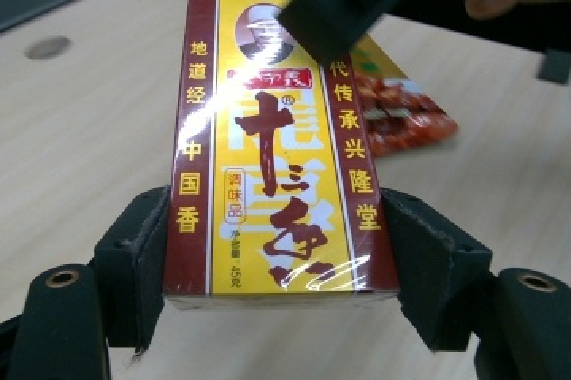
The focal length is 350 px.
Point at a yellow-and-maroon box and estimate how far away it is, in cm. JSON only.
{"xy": [278, 236], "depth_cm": 8.0}
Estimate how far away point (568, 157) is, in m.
0.224
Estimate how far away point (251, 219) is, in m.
0.081
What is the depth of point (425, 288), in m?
0.072
